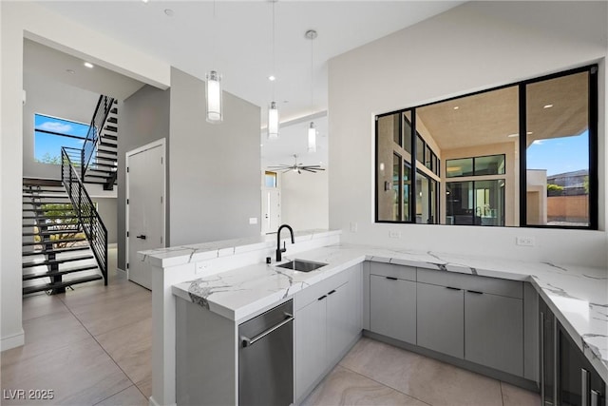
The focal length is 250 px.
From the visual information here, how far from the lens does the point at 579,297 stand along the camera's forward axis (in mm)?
1432

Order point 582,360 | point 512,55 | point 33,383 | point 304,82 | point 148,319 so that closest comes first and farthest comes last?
1. point 582,360
2. point 33,383
3. point 512,55
4. point 148,319
5. point 304,82

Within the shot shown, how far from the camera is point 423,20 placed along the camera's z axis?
112 inches

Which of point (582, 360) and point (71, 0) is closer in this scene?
point (582, 360)

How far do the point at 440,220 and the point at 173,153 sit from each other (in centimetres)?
377

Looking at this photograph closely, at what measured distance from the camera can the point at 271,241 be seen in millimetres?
2316

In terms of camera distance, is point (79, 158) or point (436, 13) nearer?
point (436, 13)

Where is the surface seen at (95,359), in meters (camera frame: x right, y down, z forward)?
(-1.85, 1.39, 2.25)

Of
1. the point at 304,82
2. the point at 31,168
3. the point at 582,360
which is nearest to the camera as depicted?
the point at 582,360

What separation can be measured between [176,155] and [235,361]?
10.8ft

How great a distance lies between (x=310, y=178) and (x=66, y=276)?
8621 millimetres

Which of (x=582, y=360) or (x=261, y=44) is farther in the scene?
(x=261, y=44)

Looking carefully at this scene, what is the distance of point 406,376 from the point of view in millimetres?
2072

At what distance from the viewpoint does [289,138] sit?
6980 mm

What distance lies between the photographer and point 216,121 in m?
2.07

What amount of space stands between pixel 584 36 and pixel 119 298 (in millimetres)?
5939

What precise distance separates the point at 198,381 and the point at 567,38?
380cm

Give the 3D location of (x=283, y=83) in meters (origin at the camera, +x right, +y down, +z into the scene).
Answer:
(-0.34, -2.01, 4.27)

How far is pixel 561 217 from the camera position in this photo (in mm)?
2238

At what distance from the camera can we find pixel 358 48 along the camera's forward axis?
10.8 ft

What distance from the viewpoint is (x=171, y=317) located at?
1611mm

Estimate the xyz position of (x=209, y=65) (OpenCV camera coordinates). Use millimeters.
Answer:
(-1389, -2024, 3730)

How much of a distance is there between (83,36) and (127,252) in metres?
3.36
